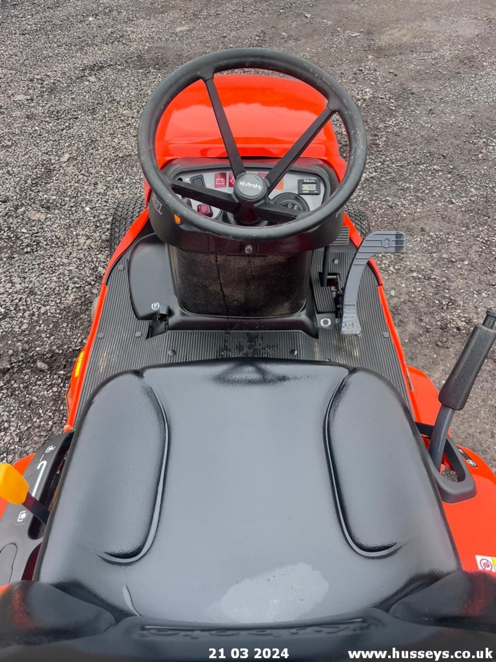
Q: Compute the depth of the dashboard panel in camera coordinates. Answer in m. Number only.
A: 1.123
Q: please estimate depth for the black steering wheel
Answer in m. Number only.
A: 0.984
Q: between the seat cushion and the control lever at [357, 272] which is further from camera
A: control lever
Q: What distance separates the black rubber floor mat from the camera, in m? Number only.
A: 1.220
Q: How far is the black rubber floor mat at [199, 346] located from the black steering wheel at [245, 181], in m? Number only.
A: 0.351
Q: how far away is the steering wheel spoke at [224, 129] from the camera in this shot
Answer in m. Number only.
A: 1.006
